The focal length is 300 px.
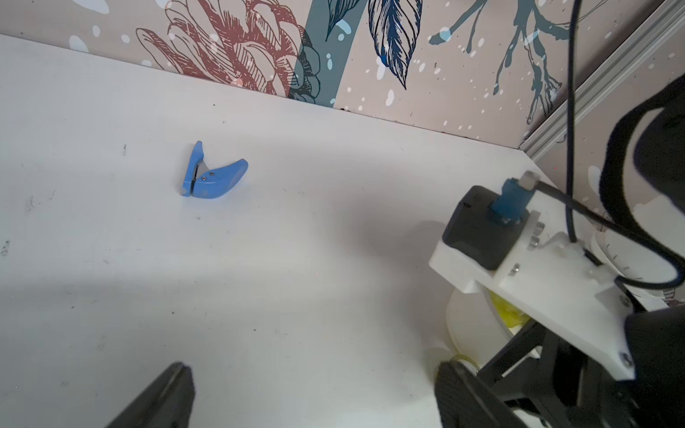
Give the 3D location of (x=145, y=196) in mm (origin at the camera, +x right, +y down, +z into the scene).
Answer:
(-172, -14, 246)

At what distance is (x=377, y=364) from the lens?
25.0 centimetres

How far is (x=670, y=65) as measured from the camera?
0.63 meters

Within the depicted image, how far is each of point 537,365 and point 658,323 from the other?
0.167 ft

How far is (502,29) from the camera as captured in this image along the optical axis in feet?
1.89

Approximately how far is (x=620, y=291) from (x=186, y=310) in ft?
0.86

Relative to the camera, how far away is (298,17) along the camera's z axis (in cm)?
42.5

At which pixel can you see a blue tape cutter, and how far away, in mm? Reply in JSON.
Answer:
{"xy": [211, 175], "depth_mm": 261}

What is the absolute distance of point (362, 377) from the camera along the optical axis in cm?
23.8

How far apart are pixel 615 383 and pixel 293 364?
6.91 inches

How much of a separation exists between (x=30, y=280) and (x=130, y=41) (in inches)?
12.69

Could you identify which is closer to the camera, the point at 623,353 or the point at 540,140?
the point at 623,353

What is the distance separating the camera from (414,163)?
49.7cm

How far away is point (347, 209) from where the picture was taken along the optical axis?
35.3 cm

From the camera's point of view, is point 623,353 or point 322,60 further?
point 322,60

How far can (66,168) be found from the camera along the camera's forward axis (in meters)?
0.23

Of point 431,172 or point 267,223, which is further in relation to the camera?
point 431,172

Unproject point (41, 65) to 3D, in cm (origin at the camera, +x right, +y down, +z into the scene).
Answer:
(-31.4, -14.5, 27.9)
